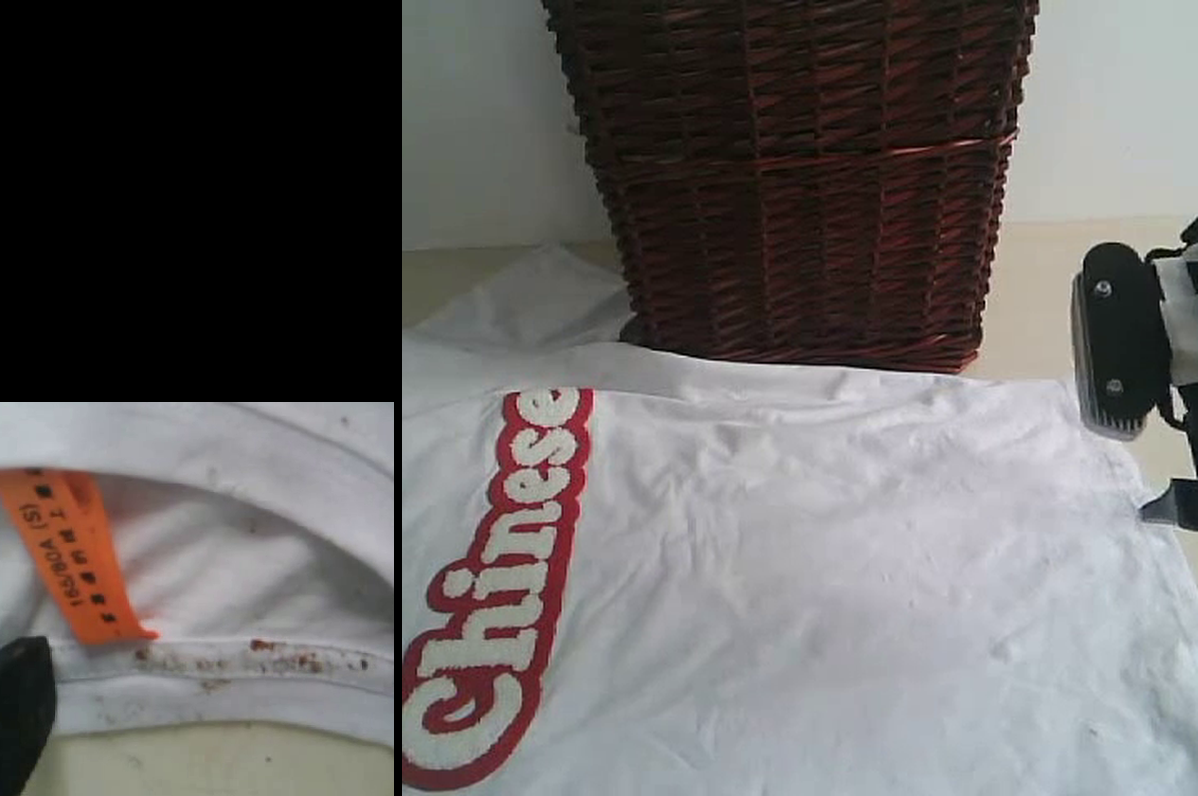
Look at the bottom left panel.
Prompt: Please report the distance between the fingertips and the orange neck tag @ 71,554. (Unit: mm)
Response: roughly 50 millimeters

